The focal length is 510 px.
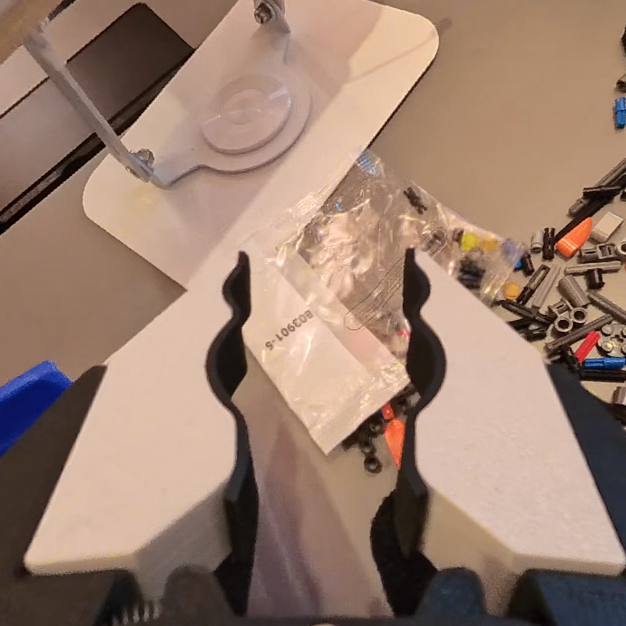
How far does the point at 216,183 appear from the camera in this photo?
32.3cm

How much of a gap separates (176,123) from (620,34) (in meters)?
0.277

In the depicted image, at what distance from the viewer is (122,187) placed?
0.347m

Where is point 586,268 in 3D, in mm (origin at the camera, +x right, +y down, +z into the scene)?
(129, -21, 233)

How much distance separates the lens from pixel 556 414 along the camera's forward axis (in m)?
0.081

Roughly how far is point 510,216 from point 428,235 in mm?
44

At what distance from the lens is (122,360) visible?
0.310 feet

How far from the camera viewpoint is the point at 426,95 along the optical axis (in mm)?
301

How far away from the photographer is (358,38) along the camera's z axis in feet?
1.082

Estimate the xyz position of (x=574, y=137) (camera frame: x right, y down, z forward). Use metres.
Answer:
(0.139, -0.093, 0.262)

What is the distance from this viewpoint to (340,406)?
23.1 cm

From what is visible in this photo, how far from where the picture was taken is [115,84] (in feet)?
1.294

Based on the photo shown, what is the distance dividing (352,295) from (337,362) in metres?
0.038

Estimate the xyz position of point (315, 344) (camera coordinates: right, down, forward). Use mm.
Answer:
(2, 15, 248)

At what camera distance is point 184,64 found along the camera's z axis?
372 millimetres
